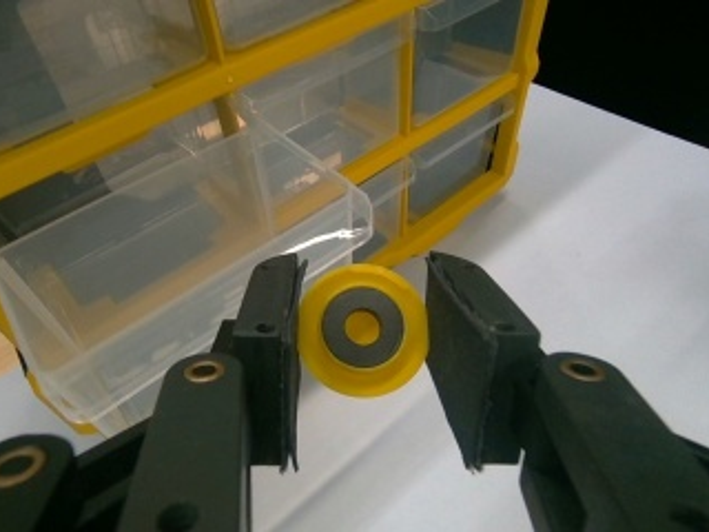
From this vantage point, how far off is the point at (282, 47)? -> 22.4 cm.
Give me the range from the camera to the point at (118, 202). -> 20.6 cm.
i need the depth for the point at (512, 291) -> 38.9 cm.
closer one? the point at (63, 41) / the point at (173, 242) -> The point at (63, 41).
